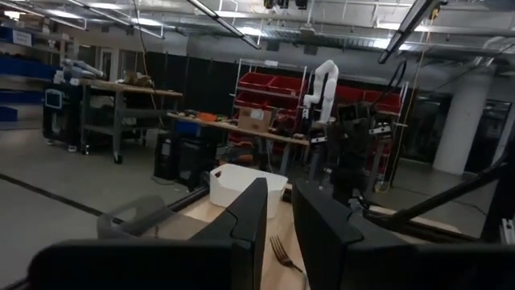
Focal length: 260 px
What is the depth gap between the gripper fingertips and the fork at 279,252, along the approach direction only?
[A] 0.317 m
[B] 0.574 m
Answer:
[A] 0.317 m
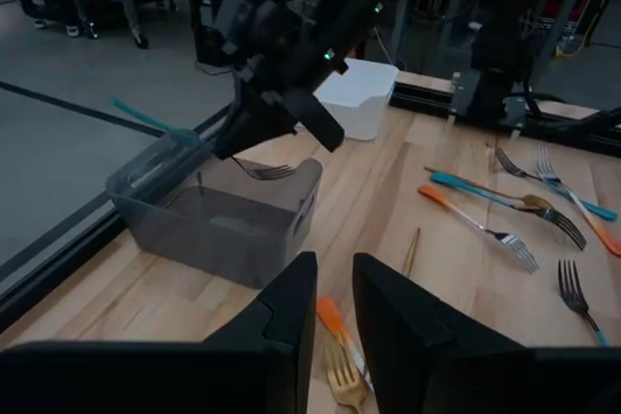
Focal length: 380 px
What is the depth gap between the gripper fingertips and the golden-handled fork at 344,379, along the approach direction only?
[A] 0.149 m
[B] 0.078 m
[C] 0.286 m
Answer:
[A] 0.149 m
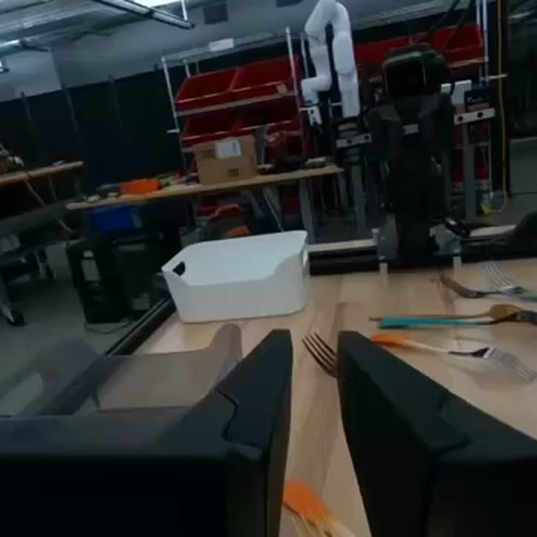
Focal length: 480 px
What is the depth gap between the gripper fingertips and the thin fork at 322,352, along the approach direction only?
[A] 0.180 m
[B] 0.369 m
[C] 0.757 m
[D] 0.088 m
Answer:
[B] 0.369 m
